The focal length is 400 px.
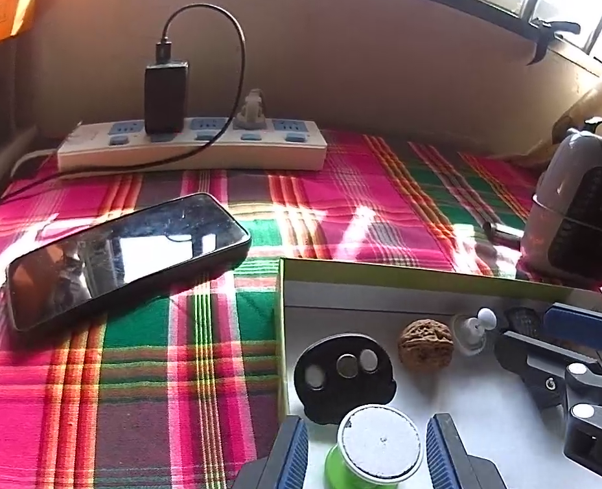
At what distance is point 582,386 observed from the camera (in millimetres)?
107

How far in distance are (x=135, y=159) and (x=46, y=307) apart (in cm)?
18.0

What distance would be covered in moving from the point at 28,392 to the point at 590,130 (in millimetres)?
445

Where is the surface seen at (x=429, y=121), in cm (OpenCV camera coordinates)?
(17.1, -17.8, 52.3)

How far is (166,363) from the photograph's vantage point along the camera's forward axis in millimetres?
187

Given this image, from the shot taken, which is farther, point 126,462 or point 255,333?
point 255,333

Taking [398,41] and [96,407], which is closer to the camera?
[96,407]

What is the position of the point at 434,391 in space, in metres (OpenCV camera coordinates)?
(0.069, 0.076, 0.190)

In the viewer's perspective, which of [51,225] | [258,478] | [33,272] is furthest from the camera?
[51,225]

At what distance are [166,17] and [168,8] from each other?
0.47 inches

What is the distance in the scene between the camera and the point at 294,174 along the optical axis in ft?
1.210

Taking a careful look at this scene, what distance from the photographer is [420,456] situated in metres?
0.128

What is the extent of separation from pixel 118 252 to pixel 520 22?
0.564 meters

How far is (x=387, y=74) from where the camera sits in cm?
48.4

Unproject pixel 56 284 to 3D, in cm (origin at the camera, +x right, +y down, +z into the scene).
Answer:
(-14.7, 1.5, 20.6)

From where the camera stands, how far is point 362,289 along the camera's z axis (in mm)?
221

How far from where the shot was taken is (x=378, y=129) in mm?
524

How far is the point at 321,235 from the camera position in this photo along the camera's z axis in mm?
287

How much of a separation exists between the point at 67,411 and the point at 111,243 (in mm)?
114

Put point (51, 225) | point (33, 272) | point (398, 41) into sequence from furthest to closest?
1. point (398, 41)
2. point (51, 225)
3. point (33, 272)

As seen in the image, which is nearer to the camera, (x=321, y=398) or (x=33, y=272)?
(x=321, y=398)

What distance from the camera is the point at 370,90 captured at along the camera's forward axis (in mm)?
494

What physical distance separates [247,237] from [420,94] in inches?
14.53
